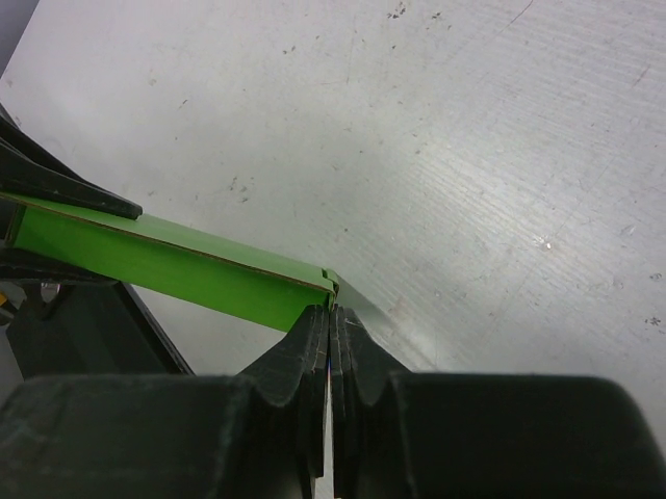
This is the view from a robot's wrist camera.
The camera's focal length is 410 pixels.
[request] Is the surface at column 244, row 159 nearer the camera than the surface at column 622, row 133 is? True or false?
[reply] false
[request] I need to know which of the surface at column 74, row 253 and the surface at column 99, row 20 is farther from the camera.
[reply] the surface at column 99, row 20
[request] Is the surface at column 25, row 246 at less than 0.32 m from the camera? True or false?
[reply] true
[request] For the log: distance between the surface at column 74, row 253 and the surface at column 622, row 133?
[reply] around 0.236 m
[request] I'd like the distance from the camera to the surface at column 538, row 358.
[reply] around 0.181 m
[request] What's the camera depth reading for the surface at column 97, row 287?
[reply] around 0.342 m
